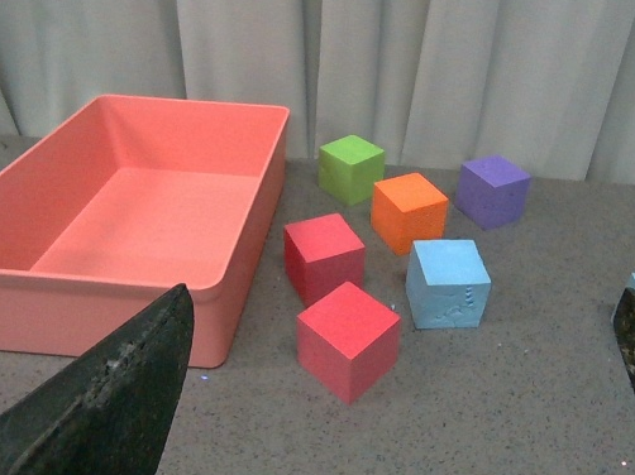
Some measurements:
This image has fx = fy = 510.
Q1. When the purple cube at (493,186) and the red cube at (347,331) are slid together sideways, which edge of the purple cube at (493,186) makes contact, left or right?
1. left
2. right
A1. 1

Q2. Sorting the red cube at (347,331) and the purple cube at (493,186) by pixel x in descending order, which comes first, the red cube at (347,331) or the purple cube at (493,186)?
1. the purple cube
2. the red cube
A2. 1

